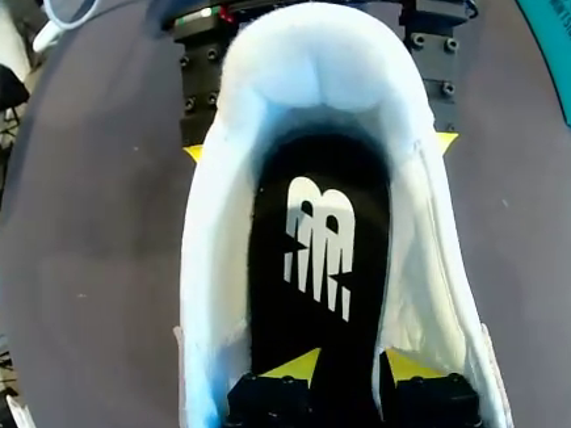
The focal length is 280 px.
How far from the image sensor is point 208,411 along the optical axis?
69 mm

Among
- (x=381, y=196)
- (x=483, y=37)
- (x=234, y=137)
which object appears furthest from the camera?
(x=483, y=37)

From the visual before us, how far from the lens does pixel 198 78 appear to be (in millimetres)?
108

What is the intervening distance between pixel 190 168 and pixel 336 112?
118mm

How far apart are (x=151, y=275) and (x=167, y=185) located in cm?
5.8

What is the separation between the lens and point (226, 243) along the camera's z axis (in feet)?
0.308

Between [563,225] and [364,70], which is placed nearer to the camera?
[364,70]

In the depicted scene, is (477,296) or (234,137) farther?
(477,296)

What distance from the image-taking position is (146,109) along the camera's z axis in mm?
187

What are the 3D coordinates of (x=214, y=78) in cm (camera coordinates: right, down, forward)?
(-3.3, -5.8, 10.7)

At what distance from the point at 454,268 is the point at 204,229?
0.239ft

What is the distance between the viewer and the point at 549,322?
12.5cm

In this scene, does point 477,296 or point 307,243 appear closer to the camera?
point 307,243

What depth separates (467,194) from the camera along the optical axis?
0.490ft

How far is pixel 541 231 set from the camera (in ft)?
0.452

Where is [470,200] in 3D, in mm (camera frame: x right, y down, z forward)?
(117, -12, 149)

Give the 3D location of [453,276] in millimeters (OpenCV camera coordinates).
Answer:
(45, 17, 64)

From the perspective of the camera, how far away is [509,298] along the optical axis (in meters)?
0.135

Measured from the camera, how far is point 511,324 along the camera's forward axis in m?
0.131

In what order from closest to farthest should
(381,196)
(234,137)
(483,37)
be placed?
(234,137), (381,196), (483,37)

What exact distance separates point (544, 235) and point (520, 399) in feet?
0.446

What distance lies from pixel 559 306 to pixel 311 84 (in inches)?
9.25

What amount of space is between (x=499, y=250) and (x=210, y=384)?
182mm
